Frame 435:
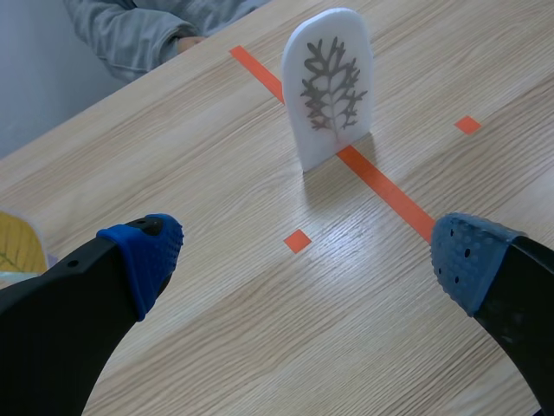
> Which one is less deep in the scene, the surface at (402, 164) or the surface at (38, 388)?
The surface at (38, 388).
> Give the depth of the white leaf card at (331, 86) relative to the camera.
30.0 cm.
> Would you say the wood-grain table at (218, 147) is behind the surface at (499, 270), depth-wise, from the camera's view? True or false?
True.
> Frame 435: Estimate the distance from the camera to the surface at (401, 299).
28.3 cm.
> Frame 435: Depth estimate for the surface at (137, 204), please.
39.9 cm.
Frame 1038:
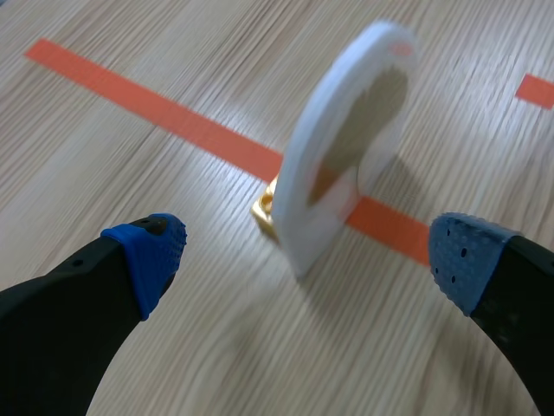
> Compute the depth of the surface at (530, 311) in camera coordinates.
7.8 cm.
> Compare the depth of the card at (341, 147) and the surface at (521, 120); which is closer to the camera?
The card at (341, 147).
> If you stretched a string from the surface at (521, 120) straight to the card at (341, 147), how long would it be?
13.9 cm.
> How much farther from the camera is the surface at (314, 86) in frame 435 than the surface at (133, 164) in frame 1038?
8.5 cm.
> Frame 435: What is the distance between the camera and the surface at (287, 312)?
29.9 cm.
